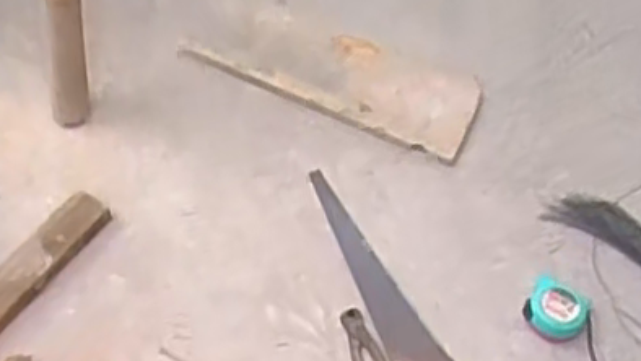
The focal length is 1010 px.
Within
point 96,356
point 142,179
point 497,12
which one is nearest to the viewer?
point 96,356

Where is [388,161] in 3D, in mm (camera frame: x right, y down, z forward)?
(101, -28, 1513)

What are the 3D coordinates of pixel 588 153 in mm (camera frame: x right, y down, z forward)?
(405, -41, 1529)

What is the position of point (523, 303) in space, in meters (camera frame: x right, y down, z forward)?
(0.278, 0.168, 1.382)

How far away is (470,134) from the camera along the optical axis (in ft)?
5.071

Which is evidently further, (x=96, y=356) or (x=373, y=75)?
(x=373, y=75)

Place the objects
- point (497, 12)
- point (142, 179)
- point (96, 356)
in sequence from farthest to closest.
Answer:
1. point (497, 12)
2. point (142, 179)
3. point (96, 356)

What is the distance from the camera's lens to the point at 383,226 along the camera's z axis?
4.791 ft

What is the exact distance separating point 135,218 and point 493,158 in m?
0.541

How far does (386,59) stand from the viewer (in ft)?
5.302

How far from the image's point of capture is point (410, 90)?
1579 millimetres

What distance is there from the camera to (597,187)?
1.503m

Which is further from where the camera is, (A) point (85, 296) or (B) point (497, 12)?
(B) point (497, 12)

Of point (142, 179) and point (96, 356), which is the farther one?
point (142, 179)

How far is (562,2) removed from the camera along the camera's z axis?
1.725 m

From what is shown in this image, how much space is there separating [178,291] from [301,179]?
0.245m

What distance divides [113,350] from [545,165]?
0.689m

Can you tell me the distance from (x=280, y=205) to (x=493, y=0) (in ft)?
1.808

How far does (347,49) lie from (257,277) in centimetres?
41.8

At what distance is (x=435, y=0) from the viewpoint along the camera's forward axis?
5.604 ft

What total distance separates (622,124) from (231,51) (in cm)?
61.9

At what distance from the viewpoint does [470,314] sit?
1378 mm

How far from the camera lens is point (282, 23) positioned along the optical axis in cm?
162.6
